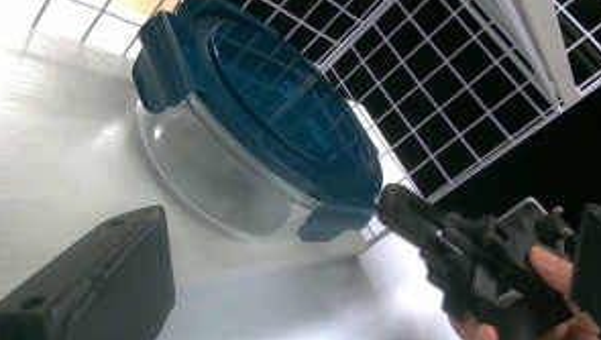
depth to point x=326, y=326 (mm) = 277
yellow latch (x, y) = Not found
pixel of the lid latch = x=335, y=220
